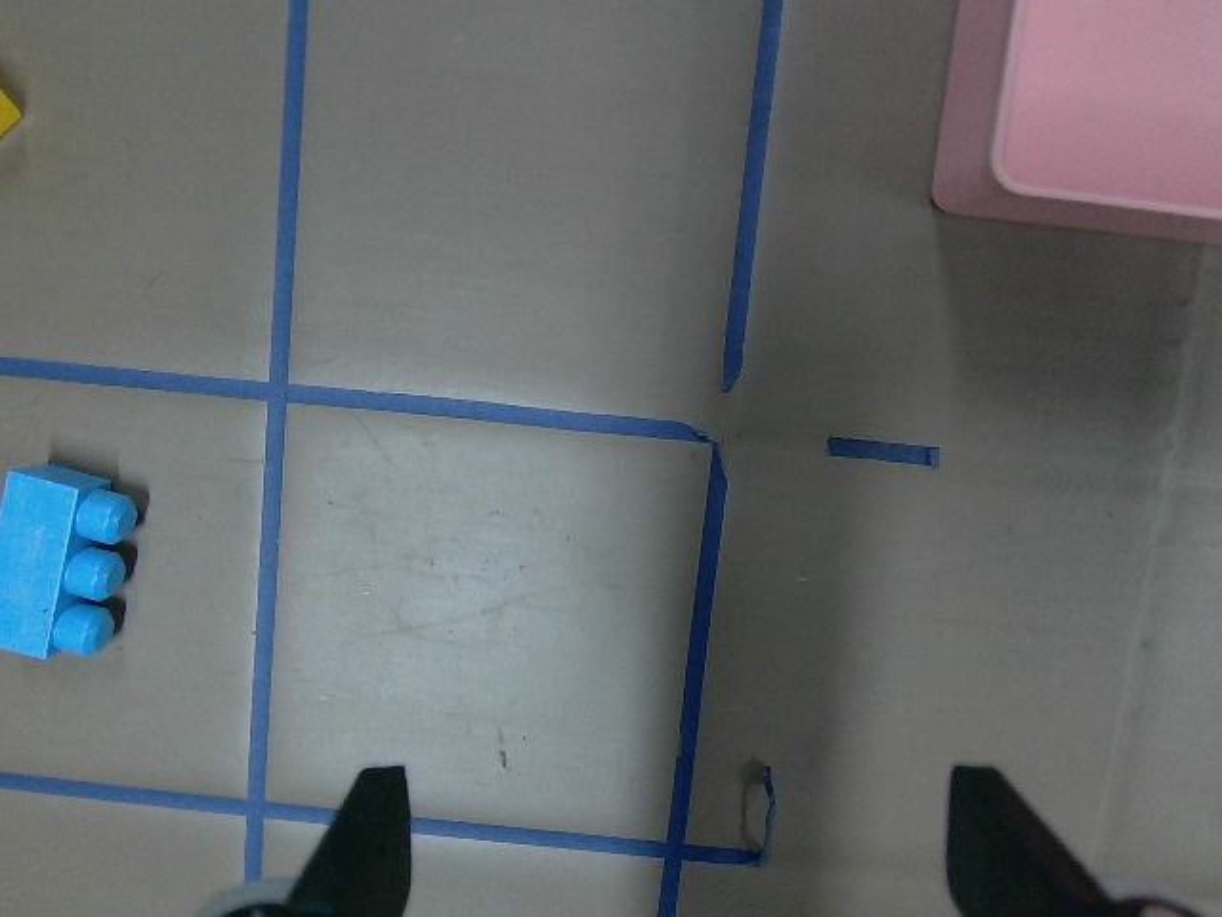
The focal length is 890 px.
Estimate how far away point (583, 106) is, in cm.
45.4
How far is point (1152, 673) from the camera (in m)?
0.49
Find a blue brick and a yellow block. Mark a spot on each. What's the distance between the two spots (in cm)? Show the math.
Blue brick: at (58, 514), depth ~ 45.3 cm
Yellow block: at (10, 113), depth ~ 45.1 cm
Gap in the image plane ~ 20.7 cm
Depth gap = 45.3 - 45.1 = 0.2 cm
Straight-line distance = sqrt(gap in the image plane**2 + depth gap**2) = sqrt(20.7**2 + 0.2**2) = 20.7 cm
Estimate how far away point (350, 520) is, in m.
0.48
